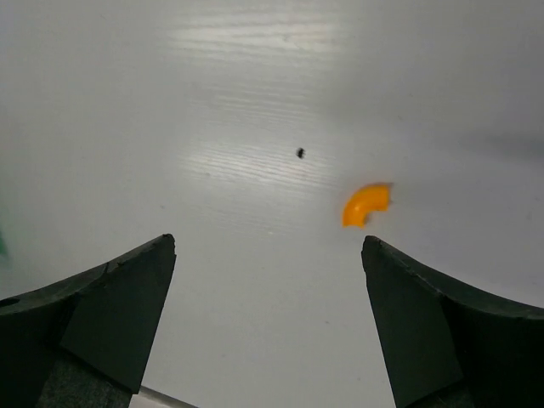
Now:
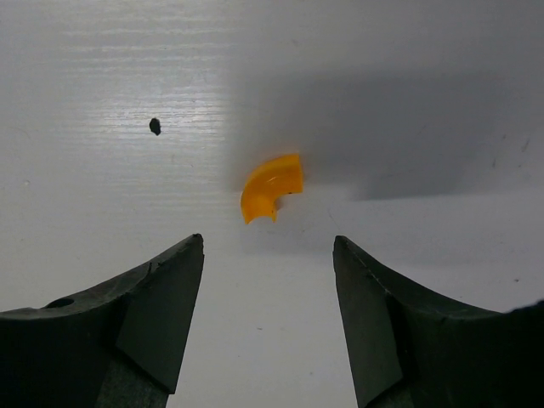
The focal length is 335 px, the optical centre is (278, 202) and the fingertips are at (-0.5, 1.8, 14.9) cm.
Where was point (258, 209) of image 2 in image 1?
[352, 220]
